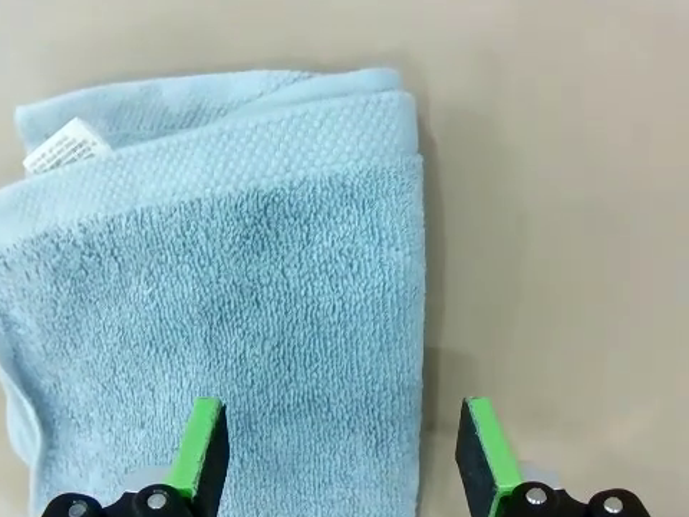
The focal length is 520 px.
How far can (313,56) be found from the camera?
0.548 ft

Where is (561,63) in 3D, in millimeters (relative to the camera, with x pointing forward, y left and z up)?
(146, -69, 61)

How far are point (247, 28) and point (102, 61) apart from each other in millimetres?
69

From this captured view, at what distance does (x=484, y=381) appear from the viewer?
0.160 m

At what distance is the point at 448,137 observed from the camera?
0.516 feet

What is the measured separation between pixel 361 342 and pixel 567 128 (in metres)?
0.091

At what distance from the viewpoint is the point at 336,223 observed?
14.1cm

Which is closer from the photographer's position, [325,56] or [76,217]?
[76,217]

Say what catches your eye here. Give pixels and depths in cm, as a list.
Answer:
- towel (217, 303): 14.4 cm

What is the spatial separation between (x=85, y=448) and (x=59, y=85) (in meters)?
0.154

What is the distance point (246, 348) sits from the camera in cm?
14.6

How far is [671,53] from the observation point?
0.445ft

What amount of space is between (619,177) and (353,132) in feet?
0.273

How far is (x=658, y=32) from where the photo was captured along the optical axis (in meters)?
0.136

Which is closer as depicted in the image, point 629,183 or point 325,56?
point 629,183

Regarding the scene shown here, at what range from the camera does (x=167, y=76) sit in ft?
0.599

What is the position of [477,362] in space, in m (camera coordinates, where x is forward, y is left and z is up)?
(0.160, -0.042, -0.033)
